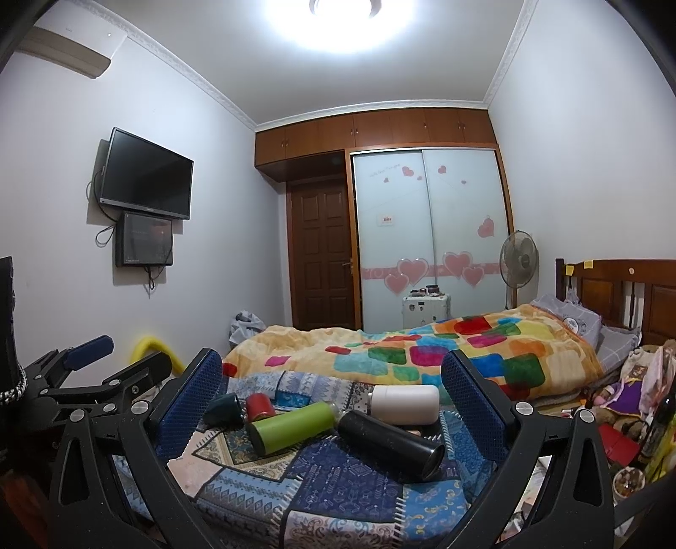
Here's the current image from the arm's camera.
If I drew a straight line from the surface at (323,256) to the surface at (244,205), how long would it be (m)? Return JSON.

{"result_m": 1.13}

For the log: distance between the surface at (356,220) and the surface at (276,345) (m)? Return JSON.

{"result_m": 1.64}

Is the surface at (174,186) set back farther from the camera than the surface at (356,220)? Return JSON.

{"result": false}

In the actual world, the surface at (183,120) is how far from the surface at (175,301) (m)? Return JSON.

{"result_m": 1.36}

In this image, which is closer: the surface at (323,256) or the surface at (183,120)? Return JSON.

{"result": "surface at (183,120)"}

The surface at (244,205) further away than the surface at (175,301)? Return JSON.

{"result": true}

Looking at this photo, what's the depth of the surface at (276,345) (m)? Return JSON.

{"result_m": 1.09}

